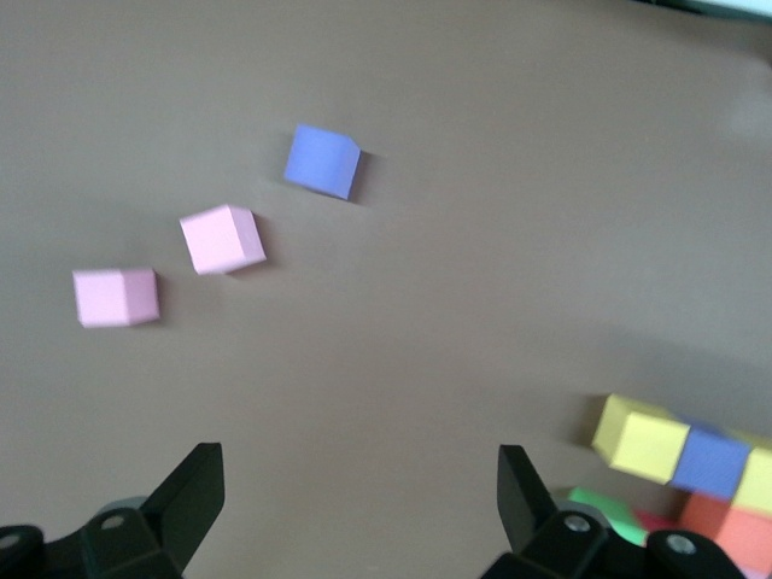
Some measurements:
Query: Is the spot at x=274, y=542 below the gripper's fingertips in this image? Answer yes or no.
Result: Yes.
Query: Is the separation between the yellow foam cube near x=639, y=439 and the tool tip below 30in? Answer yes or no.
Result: Yes.
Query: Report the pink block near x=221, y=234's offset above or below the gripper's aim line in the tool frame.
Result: Up 3.8in.
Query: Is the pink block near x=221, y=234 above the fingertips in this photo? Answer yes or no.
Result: Yes.
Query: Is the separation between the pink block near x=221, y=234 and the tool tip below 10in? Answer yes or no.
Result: No.
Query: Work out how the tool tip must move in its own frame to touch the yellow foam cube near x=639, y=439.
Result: Right 10.6in; down 4.6in; forward 12.2in.
